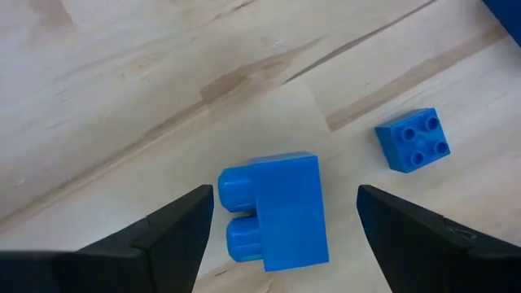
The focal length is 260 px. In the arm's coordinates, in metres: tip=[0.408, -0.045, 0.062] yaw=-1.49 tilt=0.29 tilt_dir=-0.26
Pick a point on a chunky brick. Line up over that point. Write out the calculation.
Chunky brick: at (276, 211)
Going straight down, the gripper lands at: (274, 178)
Error right in the image ≈ 0.001 m
Error up in the image ≈ -0.018 m
Image right, in the arm's axes = (cos(yaw), sin(yaw)) = (cos(-1.49), sin(-1.49)) = (0.081, -0.997)
Image up, in the arm's axes = (-sin(yaw), cos(yaw)) = (0.997, 0.081)
Move = error right * image right + error up * image up = 0.001 * (0.081, -0.997) + (-0.018) * (0.997, 0.081) = (-0.018, -0.002) m
Goal = tip + move = (0.408, -0.045) + (-0.018, -0.002) = (0.390, -0.047) m
Length of the move = sqrt((-0.018)^2 + (-0.002)^2) = 0.018 m
Lined up before moving (within 0.02 m)? 0.018 < 0.02, so yes
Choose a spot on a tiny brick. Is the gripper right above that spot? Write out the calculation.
Tiny brick: at (413, 141)
Going straight down, the gripper lands at: (274, 178)
Error right in the image ≈ 0.085 m
Error up in the image ≈ 0.020 m
Image right, in the arm's axes = (cos(yaw), sin(yaw)) = (cos(-1.49), sin(-1.49)) = (0.081, -0.997)
Image up, in the arm's axes = (-sin(yaw), cos(yaw)) = (0.997, 0.081)
Move = error right * image right + error up * image up = 0.085 * (0.081, -0.997) + 0.020 * (0.997, 0.081) = (0.027, -0.083) m
Goal = tip + move = (0.408, -0.045) + (0.027, -0.083) = (0.435, -0.128) m
Length of the move = sqrt(0.027^2 + (-0.083)^2) = 0.087 m
Lined up (within 0.02 m)? 0.087 >= 0.02, so no
